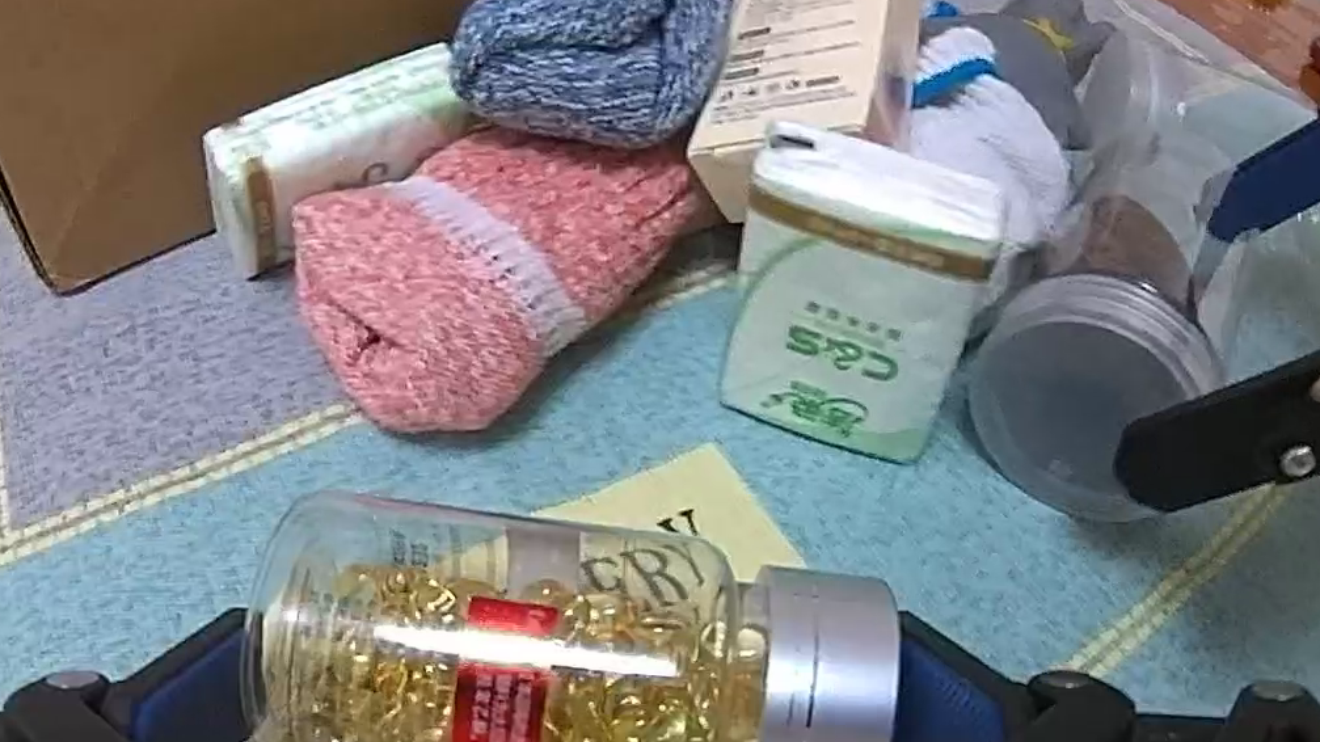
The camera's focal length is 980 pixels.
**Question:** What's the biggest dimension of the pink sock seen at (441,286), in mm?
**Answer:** 90 millimetres

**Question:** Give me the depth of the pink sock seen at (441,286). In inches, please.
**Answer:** 7.3 inches

